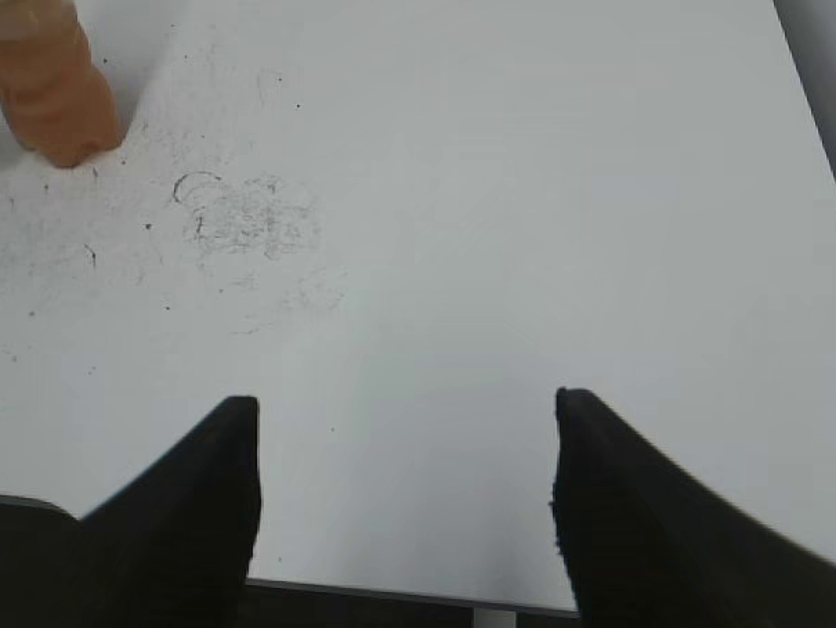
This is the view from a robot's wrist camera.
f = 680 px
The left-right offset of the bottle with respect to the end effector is 180 millimeters to the left.
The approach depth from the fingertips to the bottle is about 261 millimeters.
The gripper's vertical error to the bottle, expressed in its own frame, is 52 millimeters up.
